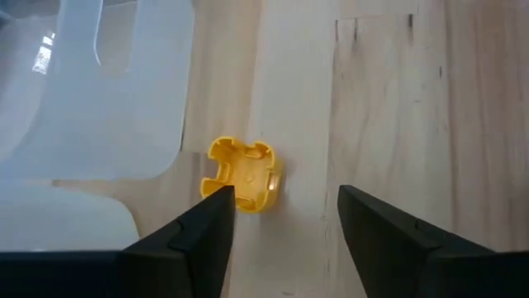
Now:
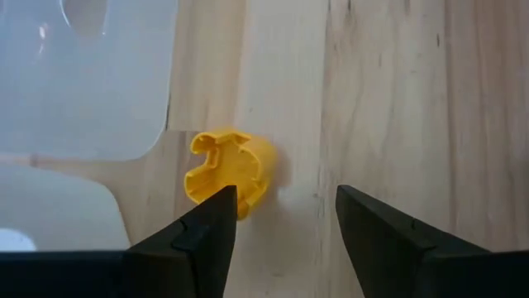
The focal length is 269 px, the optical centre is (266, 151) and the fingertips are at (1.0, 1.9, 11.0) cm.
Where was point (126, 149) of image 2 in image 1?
[143, 168]
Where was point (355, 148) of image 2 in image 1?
[361, 171]
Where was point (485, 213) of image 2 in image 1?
[486, 232]
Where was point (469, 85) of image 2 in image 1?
[471, 115]
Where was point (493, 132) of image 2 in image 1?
[493, 160]
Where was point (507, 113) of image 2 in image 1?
[507, 143]
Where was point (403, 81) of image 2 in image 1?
[408, 110]
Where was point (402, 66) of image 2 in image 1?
[407, 96]
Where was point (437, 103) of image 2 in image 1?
[440, 131]
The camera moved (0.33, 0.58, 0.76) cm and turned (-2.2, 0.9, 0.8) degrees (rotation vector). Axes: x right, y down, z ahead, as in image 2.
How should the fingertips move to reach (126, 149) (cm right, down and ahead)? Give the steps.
In image 1: (143, 168)
Lens distortion: small
Without the rotation = (143, 168) rotated by (2.2, -0.9, -0.8) degrees = (138, 159)
Disparity in x = 138 − 126 = 12 px
Pixels from centre = 138 − 266 = -128 px
Depth = (focal length × move right − pixels from centre × move ahead) / disparity = (269 × 0.33 − (-128) × 0.76) / 12 = (88.77 − (-97.28)) / 12 = 186.05 / 12 = 15.5 cm
Right of the camera = (x − centre x) × depth / focal length = (126 − 266) × 15.5 / 269 = -8.1 cm
Down from the camera = (y − centre y) × depth / focal length = (149 − 151) × 15.5 / 269 = -0.1 cm
From the fingertips = (right, down, depth) − fingertips = (-8.1, -0.1, 15.5) − (1.0, 1.9, 11.0) = (-9.1, -2.0, 4.5) cm
Between the fingers? no
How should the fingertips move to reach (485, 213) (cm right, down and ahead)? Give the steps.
In image 1: (486, 232)
Lens distortion: small
Without the rotation = (486, 232) rotated by (2.2, -0.9, -0.8) degrees = (478, 217)
Disparity in x = 478 − 485 = -7 px, too small to triangulate
Depth by eye ≈ 10.6 cm
Right of the camera ≈ 8.8 cm
Down from the camera ≈ 2.5 cm
From the fingertips = (right, down, depth) − fingertips = (8.8, 2.5, 10.6) − (1.0, 1.9, 11.0) = (7.8, 0.6, -0.4) cm
Between the fingers? no
